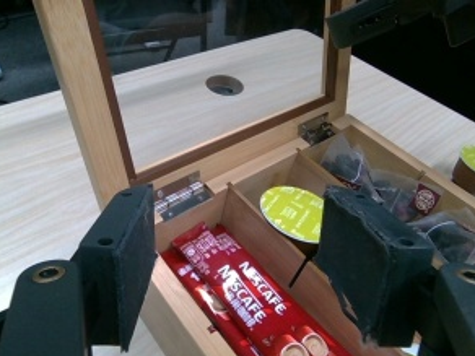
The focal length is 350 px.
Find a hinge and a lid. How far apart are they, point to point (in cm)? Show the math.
Hinge: at (184, 192), depth: about 22.5 cm
Lid: at (187, 114), depth: about 22.1 cm
Offset across the image: about 4.9 cm
Depth offset = 22.5 - 22.1 = 0.4 cm
Distance = sqrt(offset across the image^2 + depth offset^2) = sqrt(4.9^2 + 0.4^2) = 4.9 cm
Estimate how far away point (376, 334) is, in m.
0.076
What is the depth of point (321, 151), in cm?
28.3
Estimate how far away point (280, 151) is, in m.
0.264
